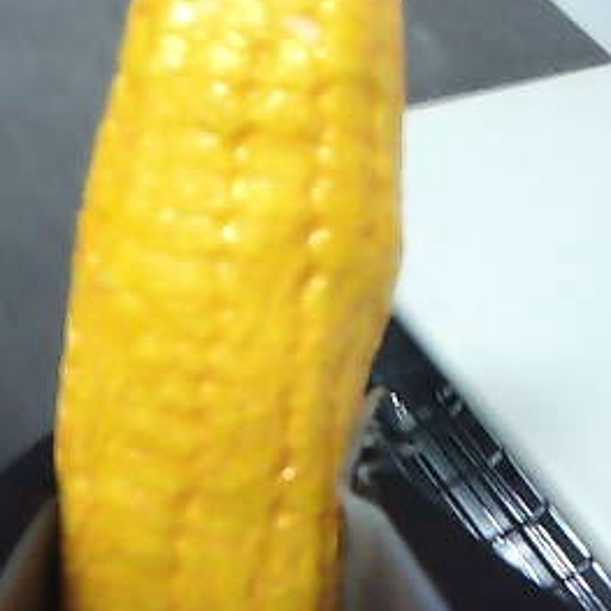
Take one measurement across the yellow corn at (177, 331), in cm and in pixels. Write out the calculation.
True size ≈ 3.1 cm
Edge pixels: (68, 318), (375, 355)
Apparent size = sqrt((375 - 68)^2 + (355 - 318)^2) = 309 px
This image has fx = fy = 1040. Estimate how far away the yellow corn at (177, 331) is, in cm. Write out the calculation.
Depth = focal length * true size / apparent size = 1040 * 3.1 / 309 = 10.4 cm
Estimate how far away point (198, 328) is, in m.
0.098
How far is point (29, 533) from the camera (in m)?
0.101
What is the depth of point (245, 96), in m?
0.098
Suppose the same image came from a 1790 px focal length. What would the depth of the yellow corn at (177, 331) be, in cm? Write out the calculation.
Depth = focal length * true size / apparent size = 1790 * 3.1 / 309 = 18.0 cm
